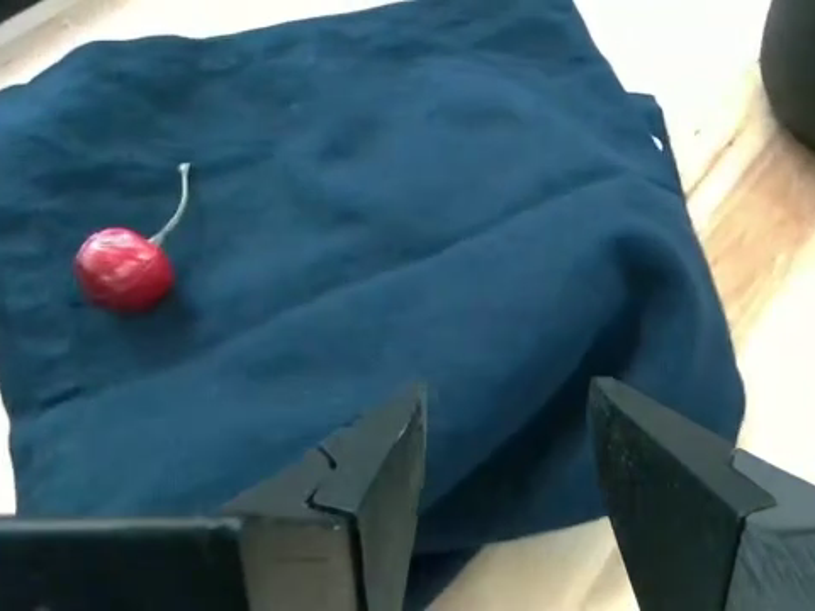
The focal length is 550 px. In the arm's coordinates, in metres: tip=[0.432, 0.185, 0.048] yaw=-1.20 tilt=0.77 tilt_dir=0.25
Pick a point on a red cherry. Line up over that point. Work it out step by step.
Red cherry: at (126, 270)
Where the gripper would land: (499, 428)
Error right in the picture ≈ -0.101 m
Error up in the picture ≈ 0.045 m
Picture right, in the arm's axes = (cos(yaw), sin(yaw)) = (cos(-1.20), sin(-1.20)) = (0.362, -0.932)
Picture up, in the arm's axes = (-sin(yaw), cos(yaw)) = (0.932, 0.362)
Move = error right × picture right + error up × picture up = -0.101 × (0.362, -0.932) + 0.045 × (0.932, 0.362) = (0.005, 0.110) m
New position = tip + move = (0.432, 0.185) + (0.005, 0.110) = (0.437, 0.295) m
Distance to move = √(0.005² + 0.110²) = 0.110 m
Lined up already (within 0.02 m)? 0.110 ≥ 0.02, so no
